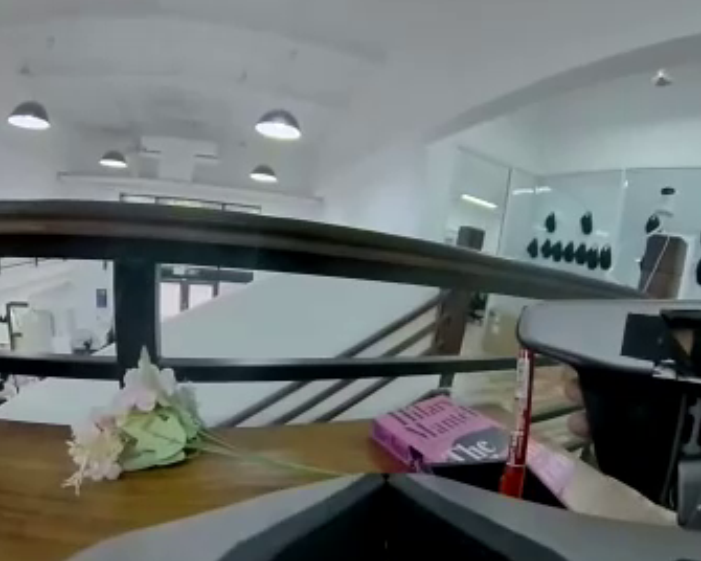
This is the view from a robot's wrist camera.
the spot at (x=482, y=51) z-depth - 202.2 centimetres
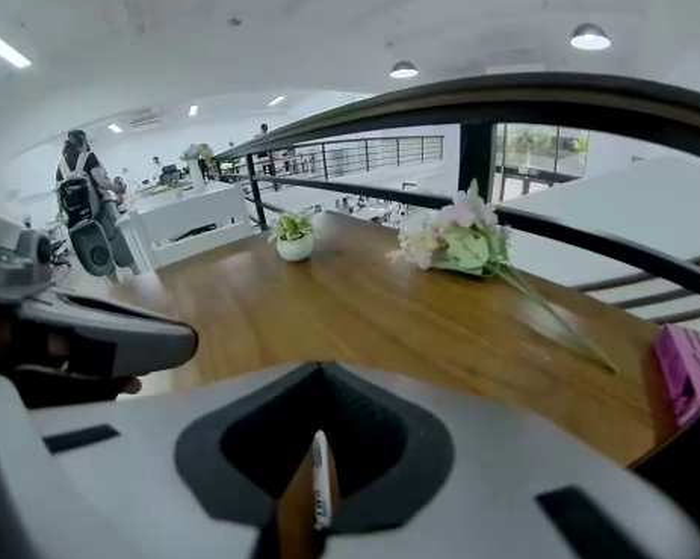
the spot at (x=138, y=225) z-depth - 47.5 centimetres
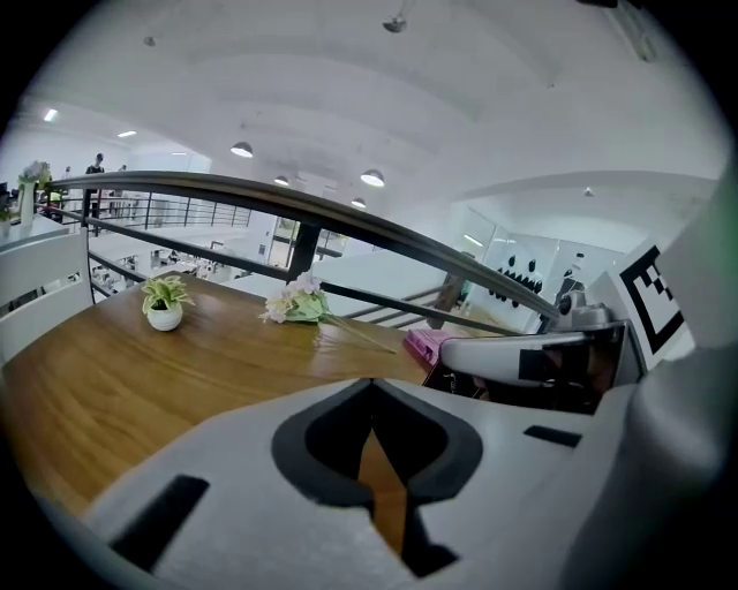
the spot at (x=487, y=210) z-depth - 288.0 centimetres
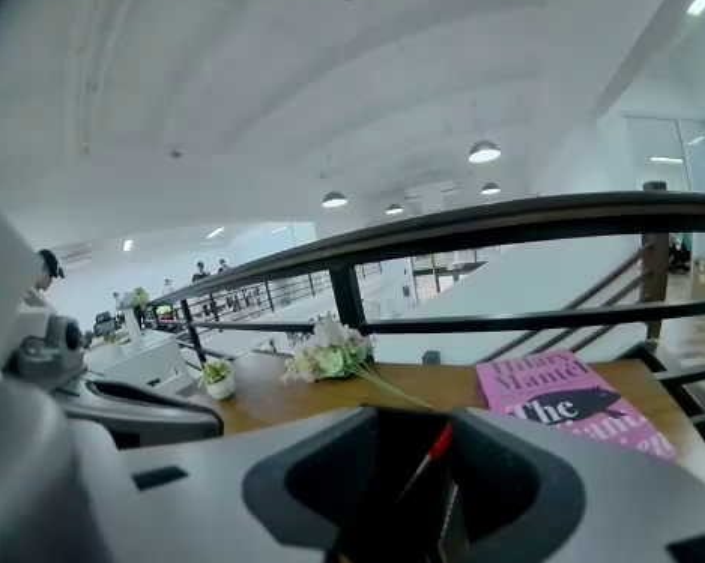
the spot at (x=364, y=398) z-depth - 35.1 centimetres
